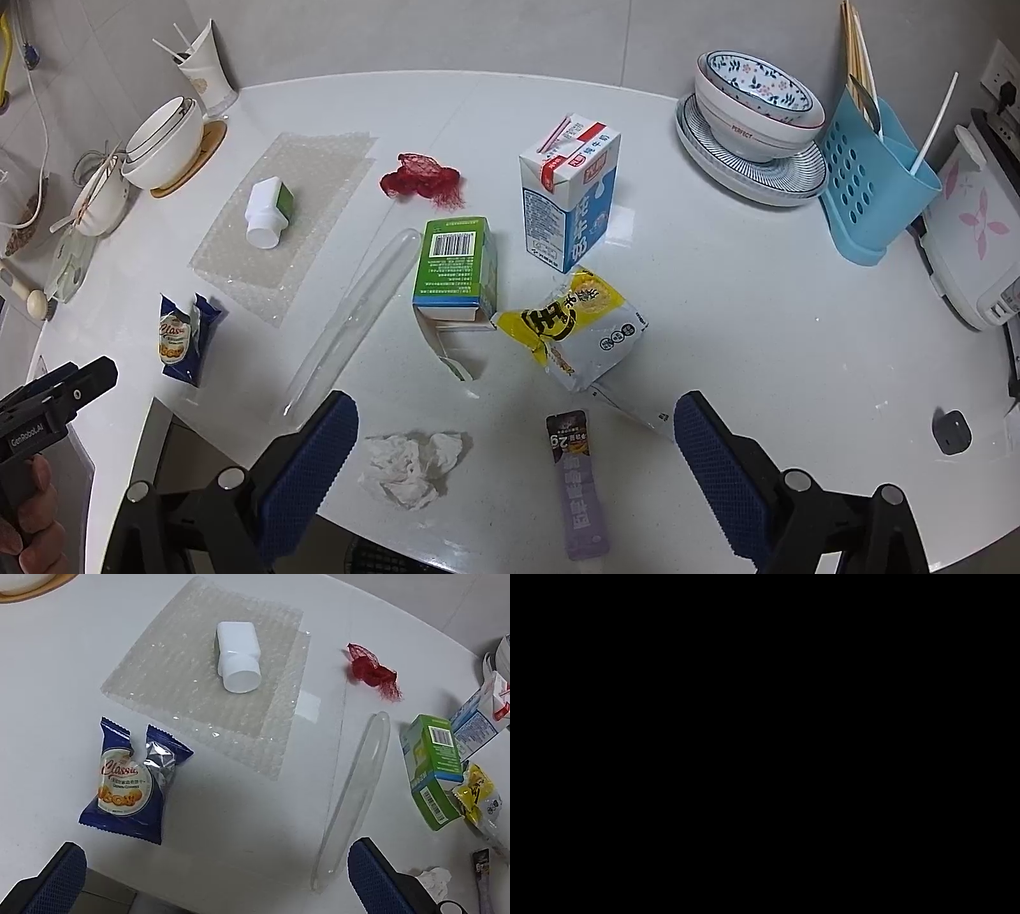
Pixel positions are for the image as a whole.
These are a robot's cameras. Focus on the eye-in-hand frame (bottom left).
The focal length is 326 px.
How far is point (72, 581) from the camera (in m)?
0.40
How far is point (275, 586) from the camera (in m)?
0.44
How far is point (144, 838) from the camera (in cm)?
24.5
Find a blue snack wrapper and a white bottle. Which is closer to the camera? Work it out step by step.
Blue snack wrapper: pixel (127, 780), depth ≈ 24.8 cm
White bottle: pixel (238, 655), depth ≈ 29.5 cm
Comparison: 24.8 < 29.5
Closer to the camera: blue snack wrapper
